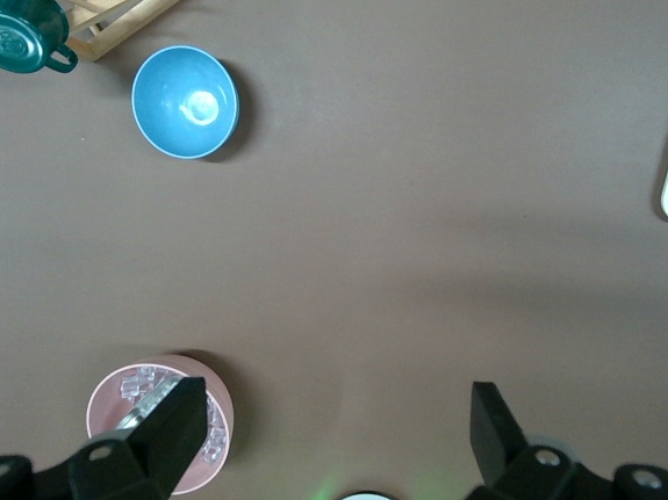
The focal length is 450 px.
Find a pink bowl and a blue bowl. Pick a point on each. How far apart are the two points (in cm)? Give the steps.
Pink bowl: pixel (107, 407), depth ≈ 63.1 cm
Blue bowl: pixel (185, 96), depth ≈ 58.6 cm
Difference across the image ≈ 44.5 cm
Depth difference = 63.1 - 58.6 = 4.5 cm
Straight-line distance = sqrt(difference across the image^2 + depth difference^2) = sqrt(44.5^2 + 4.5^2) = 44.7 cm
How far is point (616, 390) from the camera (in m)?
0.64
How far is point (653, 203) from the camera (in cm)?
58.8
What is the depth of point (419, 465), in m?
0.68
